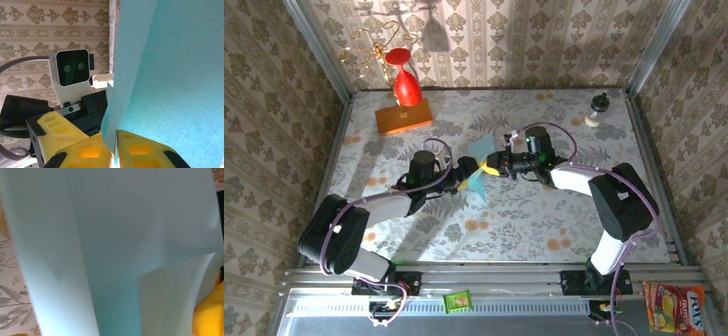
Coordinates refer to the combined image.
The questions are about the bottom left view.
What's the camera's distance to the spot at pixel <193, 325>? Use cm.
About 9 cm.
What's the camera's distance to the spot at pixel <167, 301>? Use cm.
About 8 cm.
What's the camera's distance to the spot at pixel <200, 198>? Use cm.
About 10 cm.
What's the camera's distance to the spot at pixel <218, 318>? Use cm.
About 9 cm.
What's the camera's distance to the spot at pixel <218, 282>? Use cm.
About 13 cm.
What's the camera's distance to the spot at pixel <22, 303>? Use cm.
About 17 cm.
